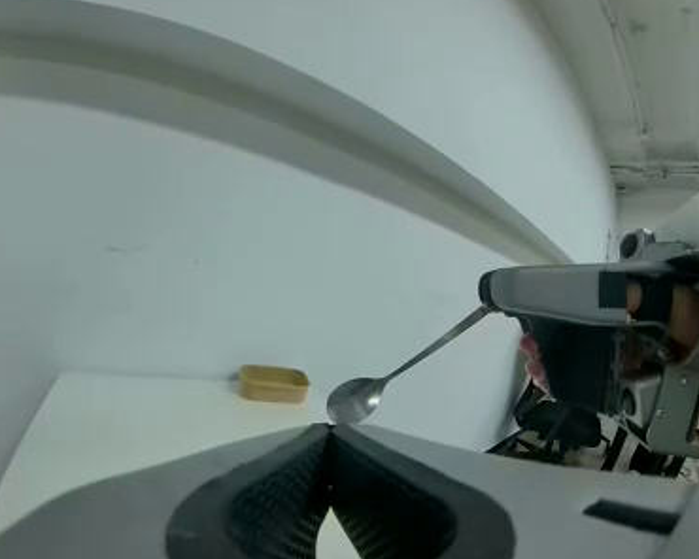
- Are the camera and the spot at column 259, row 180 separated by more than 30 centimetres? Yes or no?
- Yes.
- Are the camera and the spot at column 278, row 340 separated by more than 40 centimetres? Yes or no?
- Yes.
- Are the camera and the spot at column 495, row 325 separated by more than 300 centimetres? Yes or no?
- No.
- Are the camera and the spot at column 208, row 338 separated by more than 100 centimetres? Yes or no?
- No.
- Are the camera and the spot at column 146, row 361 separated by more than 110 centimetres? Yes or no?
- No.
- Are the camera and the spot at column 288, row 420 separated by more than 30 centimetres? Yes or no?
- Yes.
